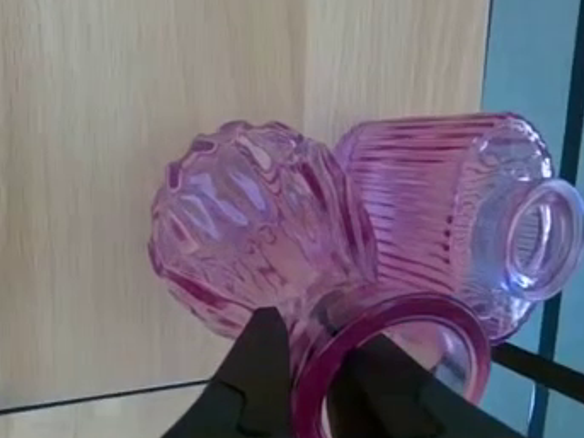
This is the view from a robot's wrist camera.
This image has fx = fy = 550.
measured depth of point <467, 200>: 0.167 m.
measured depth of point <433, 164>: 0.177 m.
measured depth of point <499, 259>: 0.163 m.
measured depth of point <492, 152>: 0.168 m.
